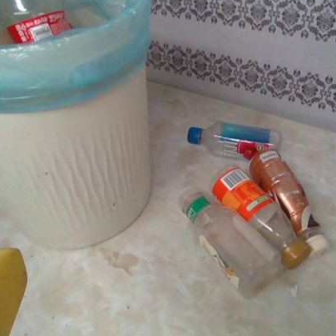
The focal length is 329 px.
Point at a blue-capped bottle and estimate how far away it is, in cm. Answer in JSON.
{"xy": [234, 137], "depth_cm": 56.9}
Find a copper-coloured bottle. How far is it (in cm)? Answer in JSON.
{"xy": [281, 187], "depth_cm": 46.1}
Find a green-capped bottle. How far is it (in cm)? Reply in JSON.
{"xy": [225, 243], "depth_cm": 40.2}
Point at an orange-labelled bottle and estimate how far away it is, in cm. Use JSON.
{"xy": [246, 197], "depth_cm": 44.2}
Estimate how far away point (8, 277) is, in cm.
8.6
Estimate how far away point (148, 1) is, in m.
0.35
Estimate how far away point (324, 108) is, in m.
0.64
